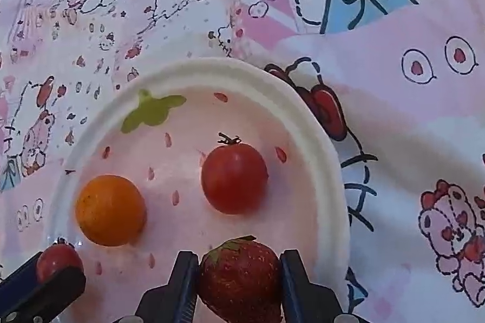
Suppose the robot is aiming for the strawberry at 241,281 but is positioned above the large round orange at 109,208 by mistake. To fix this, should it move left or right?
right

If a wiper moved leftward across the whole photo, which would it pass later, the large round orange at 109,208 or the strawberry at 241,281?
the large round orange

Pulled directly away from the camera, would the large round orange at 109,208 lead the way ahead of the strawberry at 241,281?
yes

Suppose the strawberry at 241,281 and the large round orange at 109,208 traded spots. Would the strawberry at 241,281 then be farther from the camera than the large round orange at 109,208?
yes

